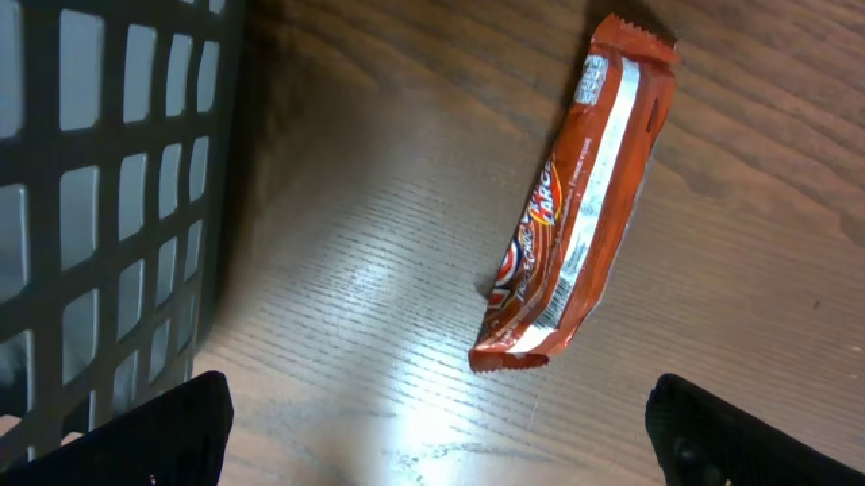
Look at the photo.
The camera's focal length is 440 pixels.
With respect to the fingers, the orange-brown snack bar is located on the right.
In the pointing direction, the distance still to close between the jaws and the orange-brown snack bar is 4.4 inches.
